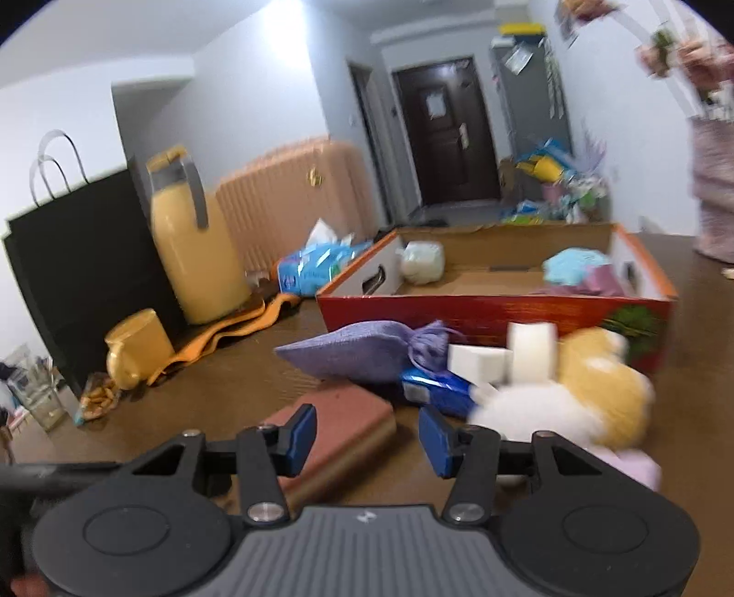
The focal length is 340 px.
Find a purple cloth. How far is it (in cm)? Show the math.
Location: (368, 351)
Edge pixels: (275, 352), (447, 351)
Apparent span = √((447 - 275)² + (352 - 351)²) = 172 px
Physical span ≈ 13.2 cm
Distance = focal length · physical span / apparent span = 340 · 13.2 / 172 = 26.1 cm
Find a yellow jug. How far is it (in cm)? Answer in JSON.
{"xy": [192, 239], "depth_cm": 49.8}
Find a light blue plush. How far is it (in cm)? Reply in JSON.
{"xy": [567, 268], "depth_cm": 35.0}
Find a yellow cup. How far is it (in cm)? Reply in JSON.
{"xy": [138, 343], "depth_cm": 40.8}
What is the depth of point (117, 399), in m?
0.389
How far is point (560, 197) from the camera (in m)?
1.968
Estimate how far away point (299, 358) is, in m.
0.264
